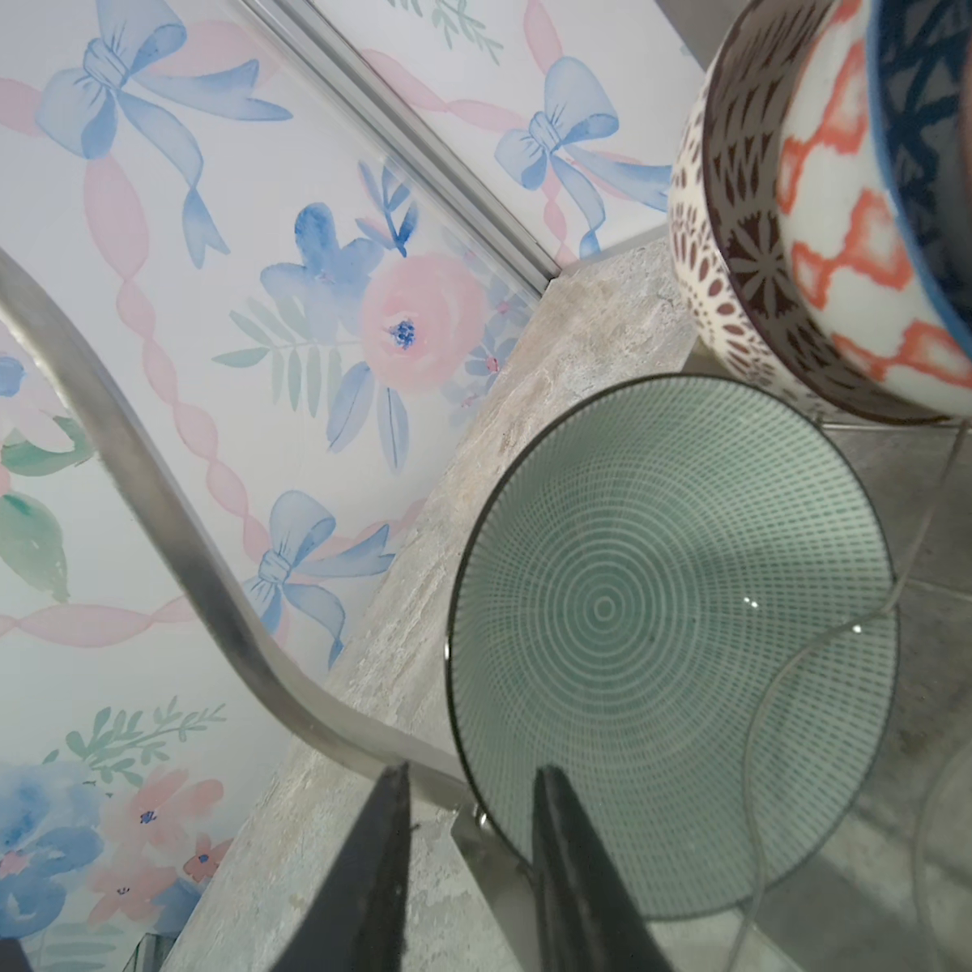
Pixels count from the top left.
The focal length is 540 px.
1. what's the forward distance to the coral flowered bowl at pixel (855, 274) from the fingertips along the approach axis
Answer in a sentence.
Depth-wise, along the approach, the coral flowered bowl at pixel (855, 274) lies in front of the fingers by 4.9 cm.
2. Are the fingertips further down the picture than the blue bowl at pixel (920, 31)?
Yep.
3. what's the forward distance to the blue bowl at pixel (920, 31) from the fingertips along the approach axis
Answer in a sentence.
Depth-wise, along the approach, the blue bowl at pixel (920, 31) lies in front of the fingers by 5.1 cm.
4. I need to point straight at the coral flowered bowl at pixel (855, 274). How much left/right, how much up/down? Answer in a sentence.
Centering the claw on the coral flowered bowl at pixel (855, 274) means moving it 7.6 cm to the right and 7.4 cm up.
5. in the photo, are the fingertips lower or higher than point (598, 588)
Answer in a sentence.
In the photo, the fingertips appear lower than point (598, 588).
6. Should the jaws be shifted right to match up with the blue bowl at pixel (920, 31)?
Yep.
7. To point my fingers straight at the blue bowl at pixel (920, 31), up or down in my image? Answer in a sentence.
For the fingers to point right at the blue bowl at pixel (920, 31), the wrist-cam view says move up.
